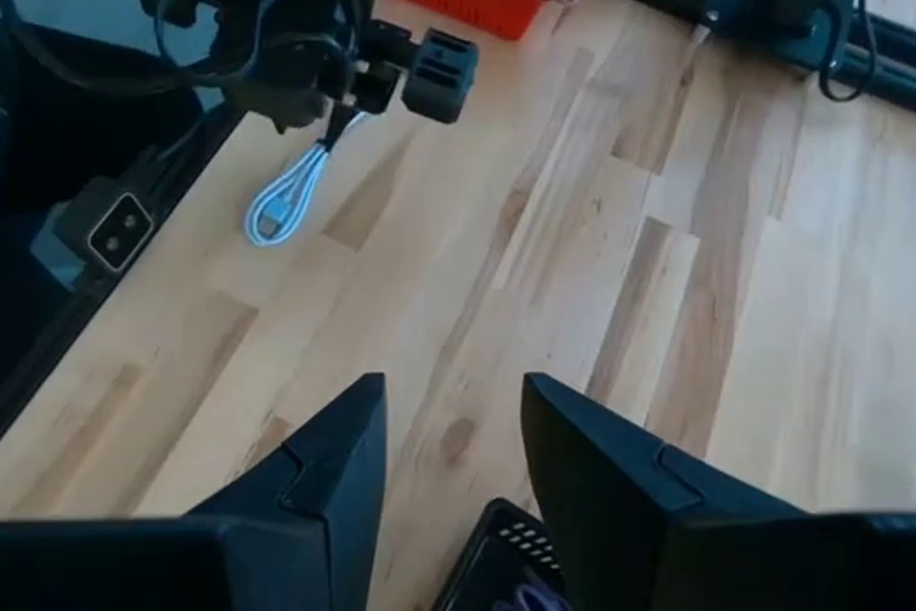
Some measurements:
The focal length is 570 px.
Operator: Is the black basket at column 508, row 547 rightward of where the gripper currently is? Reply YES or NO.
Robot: YES
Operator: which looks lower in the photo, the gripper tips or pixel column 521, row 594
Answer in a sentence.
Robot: In the photo, pixel column 521, row 594 appears lower than the gripper tips.
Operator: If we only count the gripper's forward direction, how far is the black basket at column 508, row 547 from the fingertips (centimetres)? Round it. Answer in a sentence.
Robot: For the fingertips to be even with the black basket at column 508, row 547, the arm must advance 16 cm.
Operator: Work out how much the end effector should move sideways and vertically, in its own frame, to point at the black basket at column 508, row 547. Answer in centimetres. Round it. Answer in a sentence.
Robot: The in-plane displacement from the gripper axis to the black basket at column 508, row 547 amounts to 5 cm right and 20 cm down.
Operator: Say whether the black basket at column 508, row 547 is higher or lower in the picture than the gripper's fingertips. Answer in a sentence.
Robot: In the picture, the black basket at column 508, row 547 appears lower than the gripper's fingertips.
